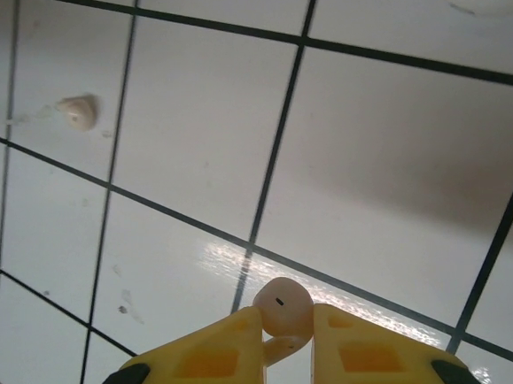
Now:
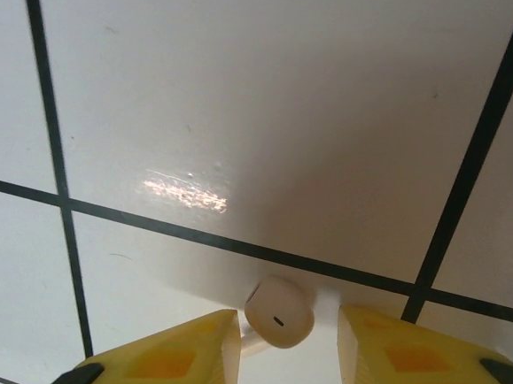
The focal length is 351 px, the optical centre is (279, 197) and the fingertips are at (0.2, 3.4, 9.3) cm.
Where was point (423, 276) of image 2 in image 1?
[461, 323]
